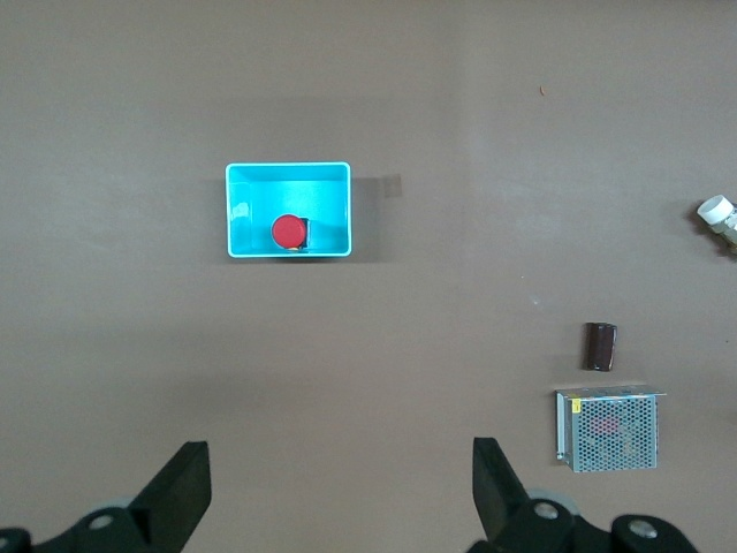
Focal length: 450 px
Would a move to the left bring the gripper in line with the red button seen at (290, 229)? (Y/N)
Y.
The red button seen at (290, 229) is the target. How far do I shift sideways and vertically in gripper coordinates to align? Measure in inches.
left: 3.3, up: 3.6
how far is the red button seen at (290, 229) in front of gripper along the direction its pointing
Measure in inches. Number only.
14.3
